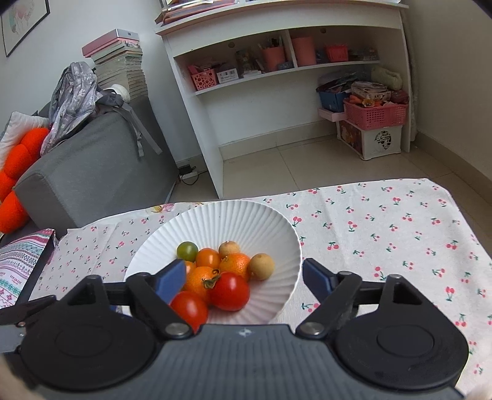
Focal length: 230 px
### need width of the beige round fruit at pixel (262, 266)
For the beige round fruit at pixel (262, 266), the width is 24 mm.

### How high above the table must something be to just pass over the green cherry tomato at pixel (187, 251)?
Measured up from the table, the highest point of the green cherry tomato at pixel (187, 251) is at 33 mm.

